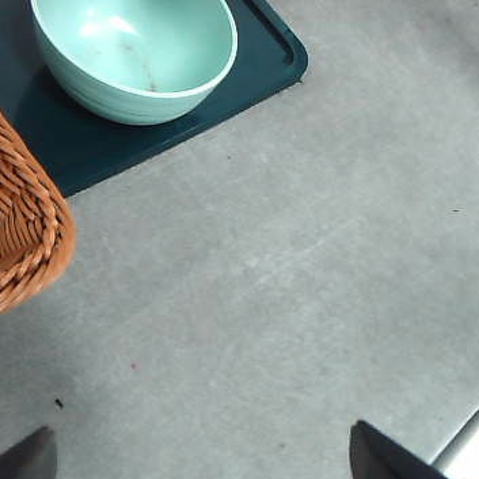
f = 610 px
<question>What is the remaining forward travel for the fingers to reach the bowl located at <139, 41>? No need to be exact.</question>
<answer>34 centimetres</answer>
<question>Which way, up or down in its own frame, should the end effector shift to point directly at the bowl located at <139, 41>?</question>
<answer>up</answer>
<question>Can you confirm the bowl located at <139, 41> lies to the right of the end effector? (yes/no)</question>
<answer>no</answer>
